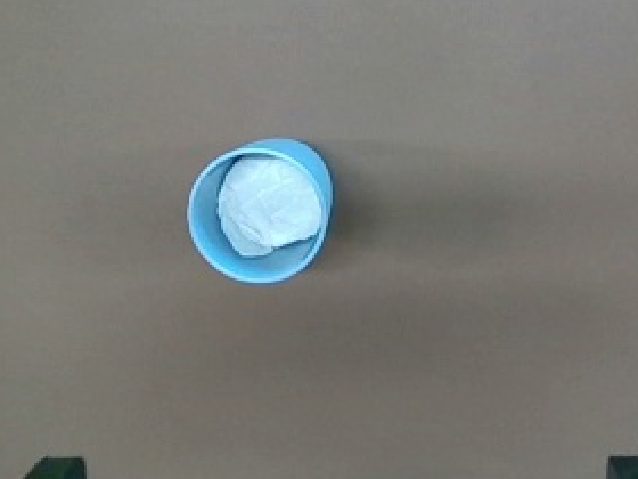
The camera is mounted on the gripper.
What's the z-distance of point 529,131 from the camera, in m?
I'd estimate 0.576 m.
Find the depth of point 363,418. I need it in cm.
It's roughly 64.7 cm from the lens.
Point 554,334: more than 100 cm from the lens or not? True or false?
false
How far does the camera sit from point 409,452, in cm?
About 65.0 cm from the camera.
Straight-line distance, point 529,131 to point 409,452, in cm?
roughly 24.7 cm
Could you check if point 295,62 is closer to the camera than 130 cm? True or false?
true
